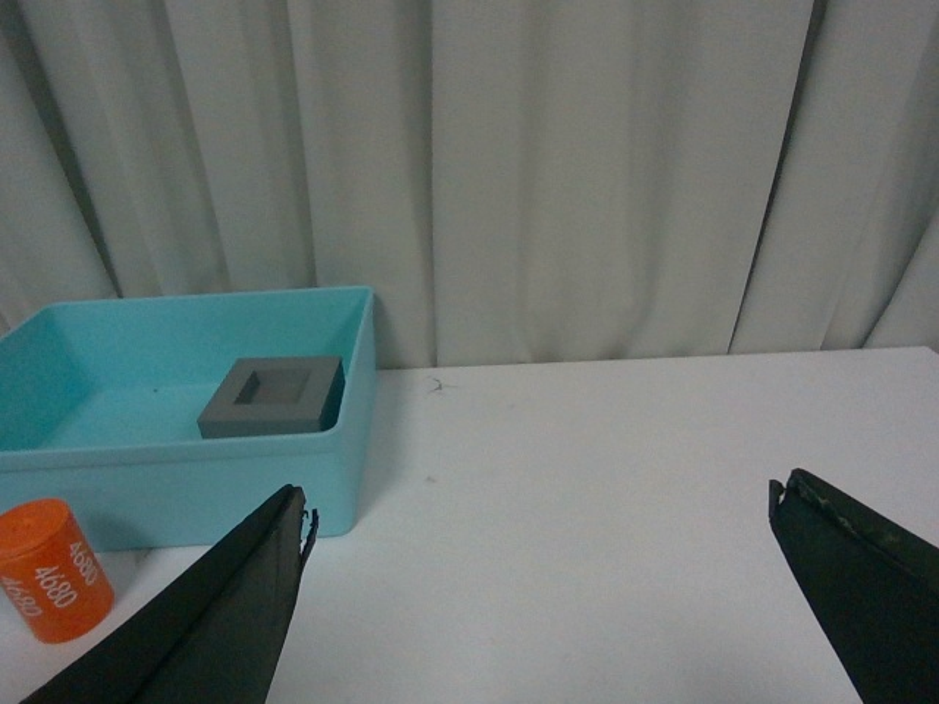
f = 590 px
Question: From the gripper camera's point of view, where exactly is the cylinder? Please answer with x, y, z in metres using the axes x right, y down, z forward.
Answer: (-0.245, 0.130, 0.340)

